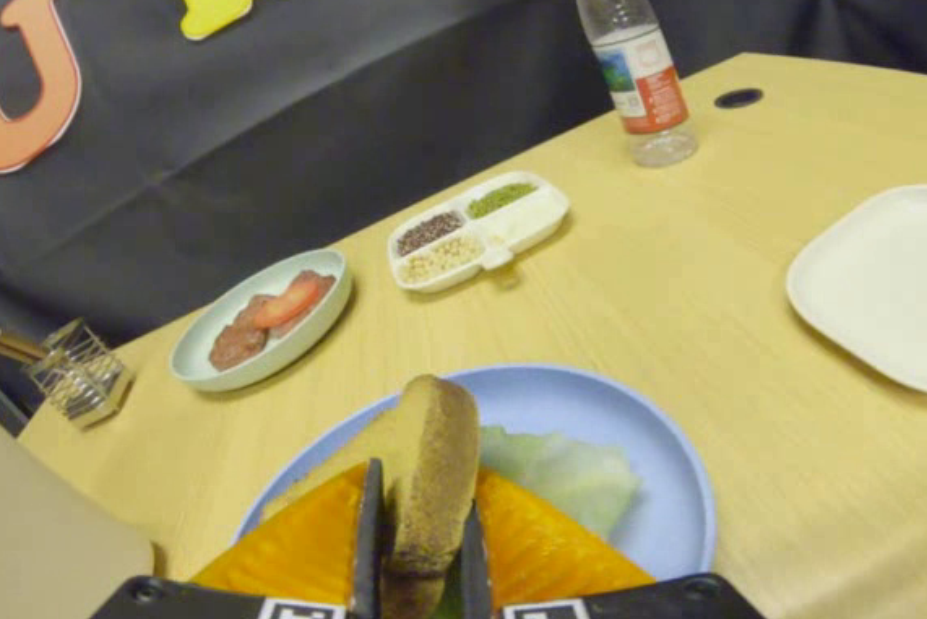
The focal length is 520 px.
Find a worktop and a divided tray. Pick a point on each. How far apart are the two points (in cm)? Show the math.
Worktop: at (731, 291), depth ≈ 25.5 cm
Divided tray: at (479, 229), depth ≈ 45.2 cm
Offset in the image plane ≈ 13.3 cm
Depth offset = 45.2 - 25.5 = 19.7 cm
Total distance = √(offset in the image plane² + depth offset²) = √(13.3² + 19.7²) = 23.8 cm
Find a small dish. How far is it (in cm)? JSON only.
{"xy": [268, 314], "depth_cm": 45.8}
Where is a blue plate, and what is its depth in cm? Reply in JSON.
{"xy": [666, 486], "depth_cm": 15.3}
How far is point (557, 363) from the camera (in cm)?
26.9
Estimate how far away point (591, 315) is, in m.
0.295
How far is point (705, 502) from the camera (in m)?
0.128
